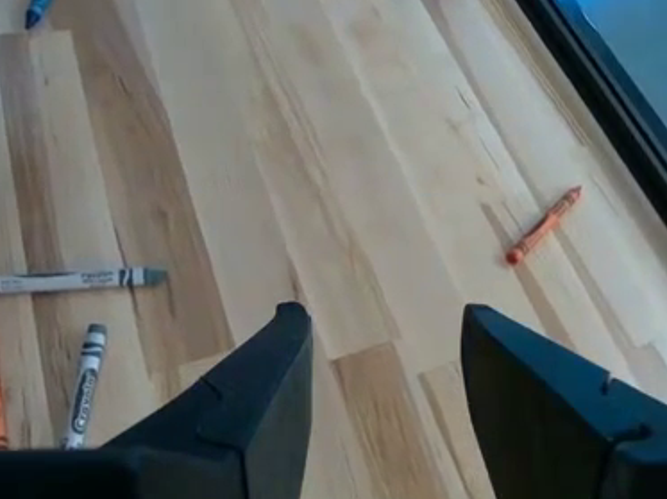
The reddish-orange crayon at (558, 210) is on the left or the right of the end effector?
Right.
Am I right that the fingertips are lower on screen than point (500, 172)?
Yes.
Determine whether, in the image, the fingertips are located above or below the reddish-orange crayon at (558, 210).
Below.
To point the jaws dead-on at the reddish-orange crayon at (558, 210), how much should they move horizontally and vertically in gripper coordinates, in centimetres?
Right 13cm / down 7cm.
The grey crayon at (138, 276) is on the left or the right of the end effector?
Left.
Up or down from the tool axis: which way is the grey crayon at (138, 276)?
Down.
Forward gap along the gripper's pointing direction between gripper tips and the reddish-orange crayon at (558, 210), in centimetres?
27cm.
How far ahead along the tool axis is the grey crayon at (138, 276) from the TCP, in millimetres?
171mm.
